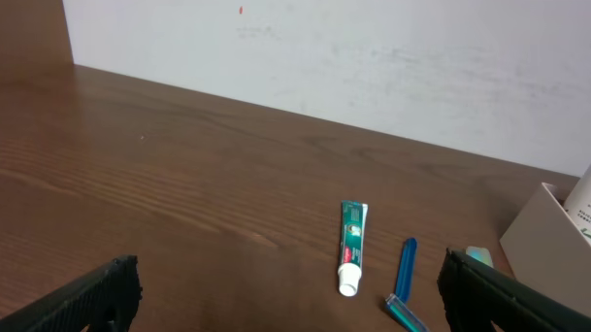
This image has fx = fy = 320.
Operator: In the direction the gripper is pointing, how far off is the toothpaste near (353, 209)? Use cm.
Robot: approx. 23.7 cm
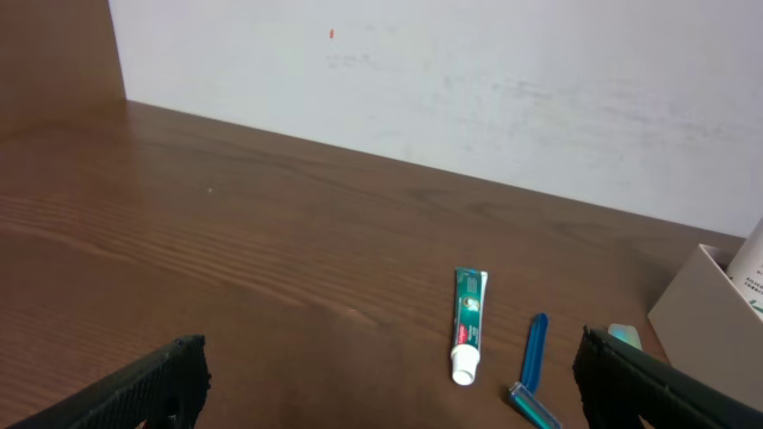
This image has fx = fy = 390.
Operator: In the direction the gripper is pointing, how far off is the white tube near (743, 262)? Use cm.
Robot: approx. 18.1 cm
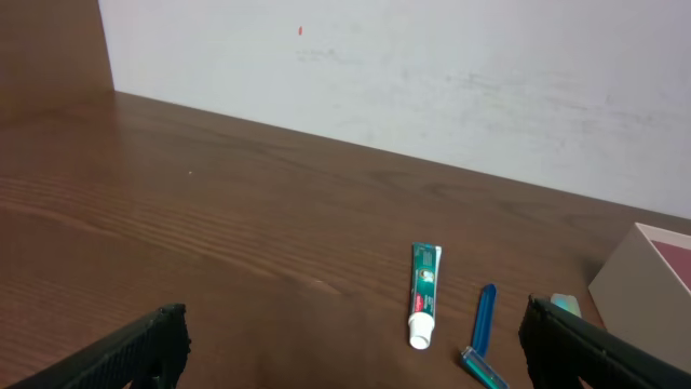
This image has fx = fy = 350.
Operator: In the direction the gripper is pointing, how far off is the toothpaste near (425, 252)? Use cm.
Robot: approx. 23.7 cm
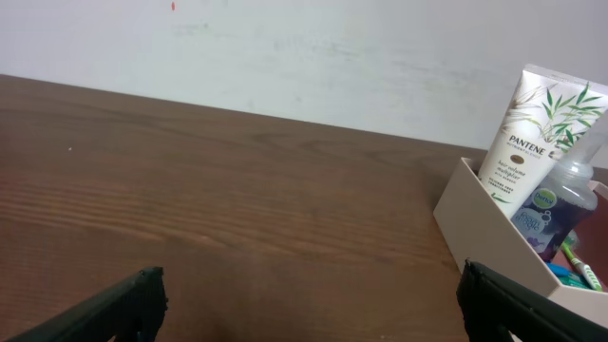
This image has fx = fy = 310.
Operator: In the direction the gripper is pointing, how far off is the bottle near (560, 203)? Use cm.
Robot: approx. 21.3 cm
